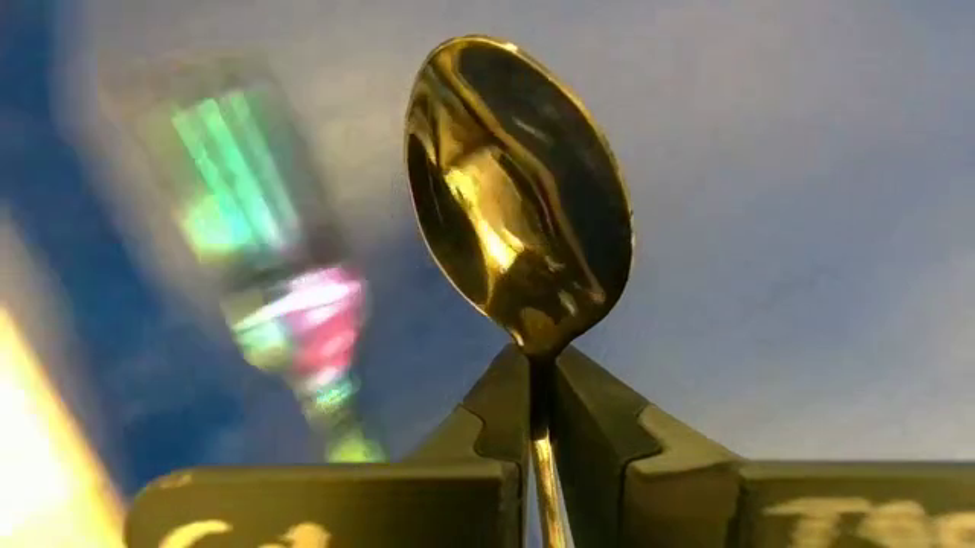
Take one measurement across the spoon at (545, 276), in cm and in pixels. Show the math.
Real size ≈ 3.3 cm
Endpoints: (474, 305), (633, 242)
Apparent size = √((633 - 474)² + (305 - 242)²) = 171 px
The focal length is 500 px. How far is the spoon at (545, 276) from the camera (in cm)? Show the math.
Depth = focal length × real size / apparent size = 500 × 3.3 / 171 = 9.6 cm
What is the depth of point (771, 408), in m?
0.15
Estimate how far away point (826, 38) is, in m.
0.14
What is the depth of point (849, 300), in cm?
14.8
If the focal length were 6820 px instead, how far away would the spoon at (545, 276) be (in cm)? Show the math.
Depth = focal length × real size / apparent size = 6820 × 3.3 / 171 = 131.6 cm
